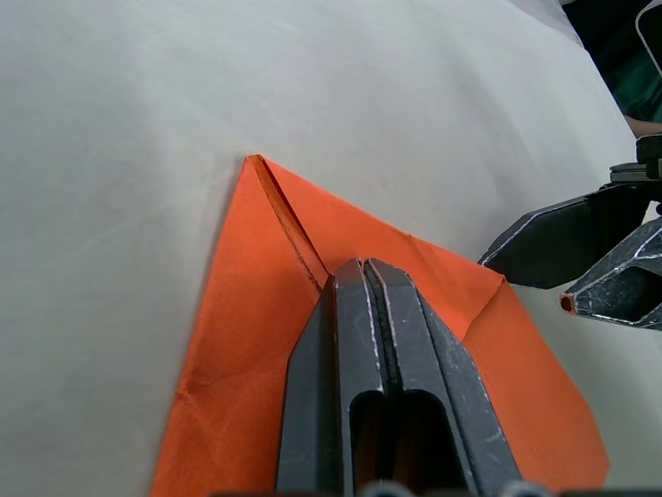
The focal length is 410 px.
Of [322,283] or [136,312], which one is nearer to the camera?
[136,312]

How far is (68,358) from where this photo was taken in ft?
0.214

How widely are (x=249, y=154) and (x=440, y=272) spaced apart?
2.51 inches

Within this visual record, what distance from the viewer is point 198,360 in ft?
0.241

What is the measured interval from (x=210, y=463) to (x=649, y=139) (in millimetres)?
184

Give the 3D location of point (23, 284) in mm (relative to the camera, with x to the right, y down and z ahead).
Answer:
(-50, 6, 65)

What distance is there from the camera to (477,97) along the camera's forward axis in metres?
0.210

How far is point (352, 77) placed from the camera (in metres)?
0.147

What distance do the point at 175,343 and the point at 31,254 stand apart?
2.8 cm

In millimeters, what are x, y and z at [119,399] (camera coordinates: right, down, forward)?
(-35, 25, 67)

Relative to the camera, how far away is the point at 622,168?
0.161 meters

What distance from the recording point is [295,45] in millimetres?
134

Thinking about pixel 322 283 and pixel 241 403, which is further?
pixel 322 283

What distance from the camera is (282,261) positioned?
9.1cm

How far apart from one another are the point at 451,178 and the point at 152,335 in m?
0.125

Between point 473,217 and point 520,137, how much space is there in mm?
99

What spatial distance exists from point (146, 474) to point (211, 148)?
0.225ft

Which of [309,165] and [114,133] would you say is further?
[309,165]

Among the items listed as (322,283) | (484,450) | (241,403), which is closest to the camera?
(484,450)

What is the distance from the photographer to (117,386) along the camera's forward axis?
6.8 centimetres

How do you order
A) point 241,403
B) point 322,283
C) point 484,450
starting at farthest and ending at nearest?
point 322,283 → point 241,403 → point 484,450

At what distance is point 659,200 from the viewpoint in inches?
5.88

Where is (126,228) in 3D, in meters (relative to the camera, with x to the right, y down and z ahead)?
(-0.040, -0.004, 0.079)
